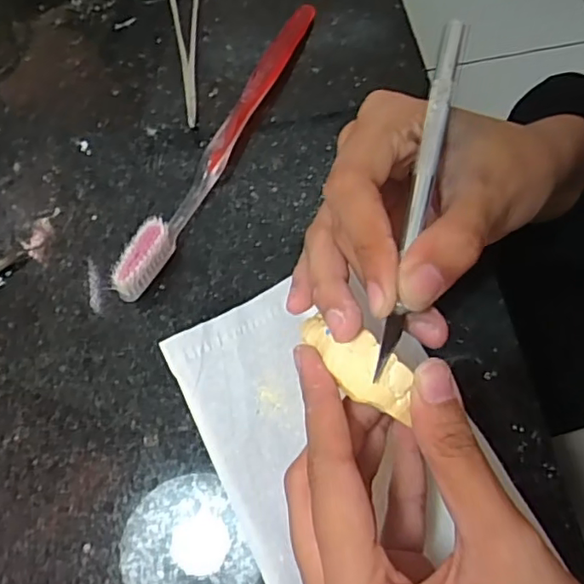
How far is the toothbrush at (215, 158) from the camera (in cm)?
29.2
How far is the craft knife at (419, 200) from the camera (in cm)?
20.6
